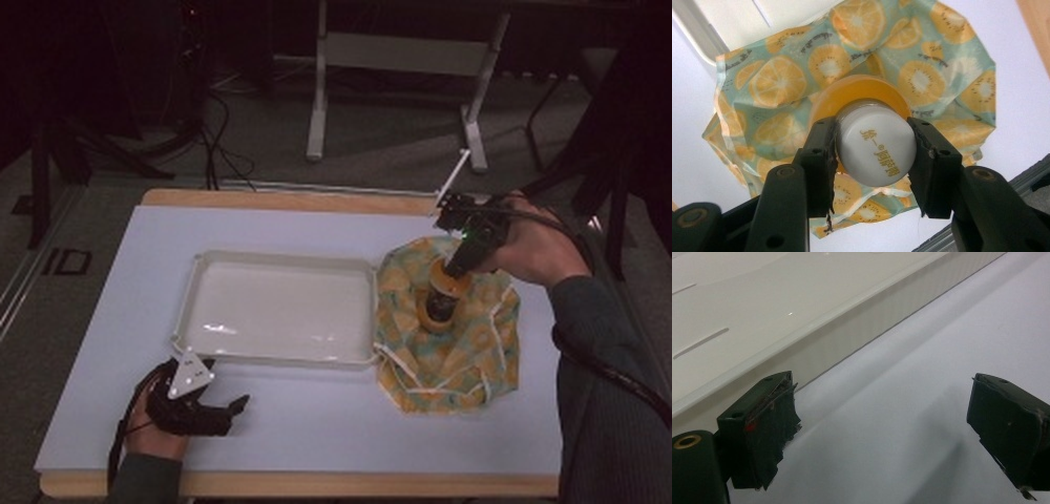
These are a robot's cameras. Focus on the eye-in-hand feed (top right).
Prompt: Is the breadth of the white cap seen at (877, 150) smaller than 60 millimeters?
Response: yes

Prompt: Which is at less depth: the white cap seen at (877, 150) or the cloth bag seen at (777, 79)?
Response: white cap

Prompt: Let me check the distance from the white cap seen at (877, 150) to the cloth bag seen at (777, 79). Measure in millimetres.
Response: 127

